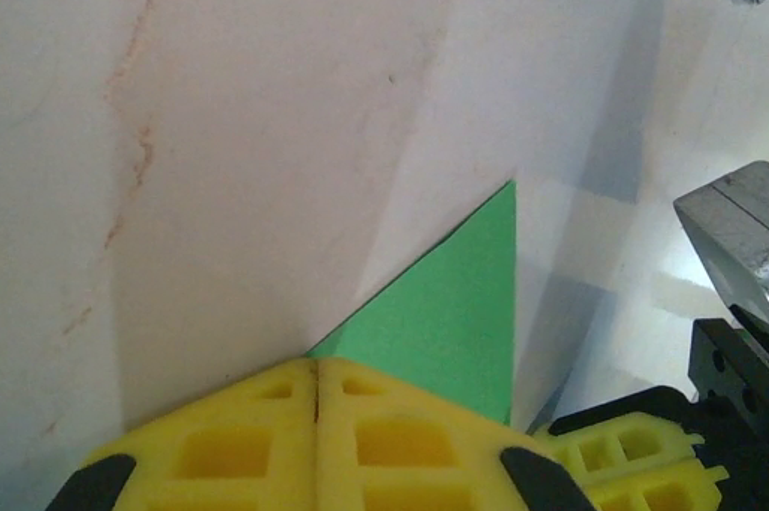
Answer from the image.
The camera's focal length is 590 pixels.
Input: Tell me whether the jaws would still fall short of the green paper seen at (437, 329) once pushed 1 cm along their axis.
Options: Yes | No
Output: Yes
Input: Which way must you shift to be aligned with the green paper: left or right?
Options: right | left
Output: right
